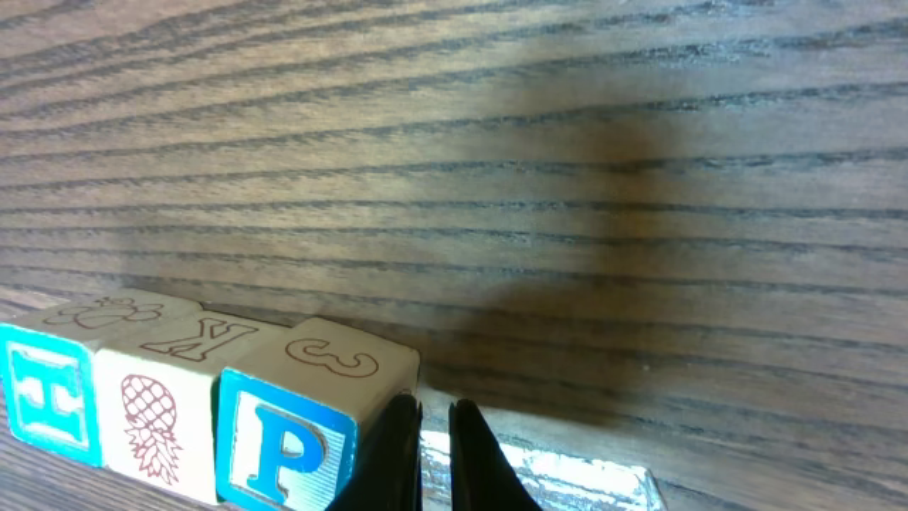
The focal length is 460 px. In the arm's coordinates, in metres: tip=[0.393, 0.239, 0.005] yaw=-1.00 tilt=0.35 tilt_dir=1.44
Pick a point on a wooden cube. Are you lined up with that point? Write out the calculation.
Wooden cube: at (309, 388)
Spot straight below the gripper: (463, 395)
Offset right in the picture ≈ -0.024 m
Offset up in the picture ≈ 0.011 m
Picture right, in the arm's axes = (cos(yaw), sin(yaw)) = (cos(-1.00), sin(-1.00)) = (0.540, -0.841)
Picture up, in the arm's axes = (-sin(yaw), cos(yaw)) = (0.841, 0.540)
Move = offset right * picture right + offset up * picture up = -0.024 * (0.540, -0.841) + 0.011 * (0.841, 0.540) = (-0.004, 0.026) m
Target = tip + move = (0.393, 0.239) + (-0.004, 0.026) = (0.389, 0.265) m
Length of the move = sqrt((-0.004)^2 + 0.026^2) = 0.026 m
Lined up (within 0.02 m)? 0.026 >= 0.02, so no
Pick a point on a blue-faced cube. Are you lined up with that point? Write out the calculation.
Blue-faced cube: at (51, 339)
Spot straight below the gripper: (463, 395)
Offset right in the picture ≈ -0.086 m
Offset up in the picture ≈ 0.014 m
Picture right, in the arm's axes = (cos(yaw), sin(yaw)) = (cos(-1.00), sin(-1.00)) = (0.540, -0.841)
Picture up, in the arm's axes = (-sin(yaw), cos(yaw)) = (0.841, 0.540)
Move = offset right * picture right + offset up * picture up = -0.086 * (0.540, -0.841) + 0.014 * (0.841, 0.540) = (-0.035, 0.080) m
Target = tip + move = (0.393, 0.239) + (-0.035, 0.080) = (0.358, 0.319) m
Length of the move = sqrt((-0.035)^2 + 0.080^2) = 0.087 m
Lined up (within 0.02 m)? 0.087 >= 0.02, so no
